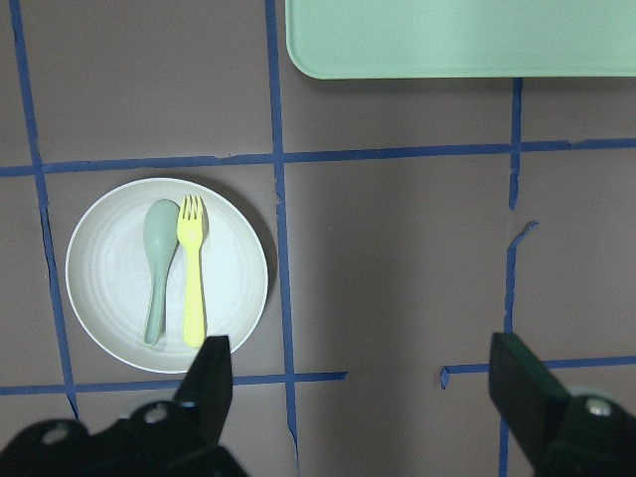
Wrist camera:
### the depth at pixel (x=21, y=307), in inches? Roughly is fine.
19

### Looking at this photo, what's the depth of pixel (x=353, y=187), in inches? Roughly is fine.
19

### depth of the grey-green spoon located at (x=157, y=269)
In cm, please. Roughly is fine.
48

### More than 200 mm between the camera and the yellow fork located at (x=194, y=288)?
Yes.

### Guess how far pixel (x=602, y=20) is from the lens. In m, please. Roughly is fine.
0.45

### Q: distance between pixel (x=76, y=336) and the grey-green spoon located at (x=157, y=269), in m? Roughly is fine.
0.12

